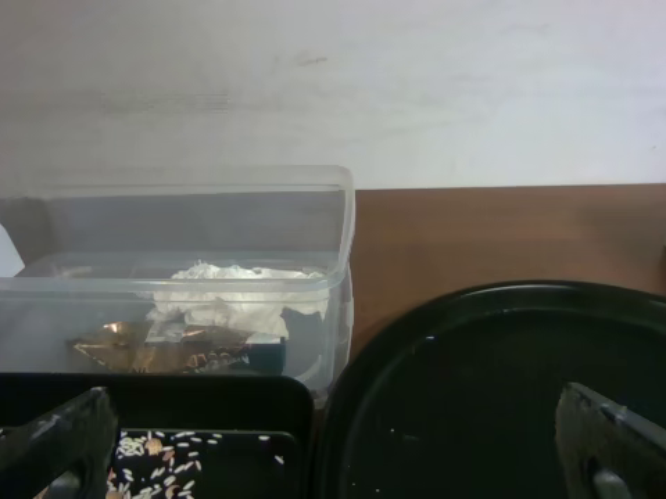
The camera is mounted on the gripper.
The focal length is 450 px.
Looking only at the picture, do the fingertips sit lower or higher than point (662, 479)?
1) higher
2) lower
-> 1
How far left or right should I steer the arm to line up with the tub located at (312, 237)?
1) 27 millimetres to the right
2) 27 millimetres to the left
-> 2
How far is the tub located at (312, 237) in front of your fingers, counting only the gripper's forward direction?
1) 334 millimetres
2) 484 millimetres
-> 1
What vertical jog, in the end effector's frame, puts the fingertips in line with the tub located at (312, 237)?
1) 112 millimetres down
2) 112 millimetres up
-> 1
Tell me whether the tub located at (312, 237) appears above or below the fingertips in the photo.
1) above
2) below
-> 1
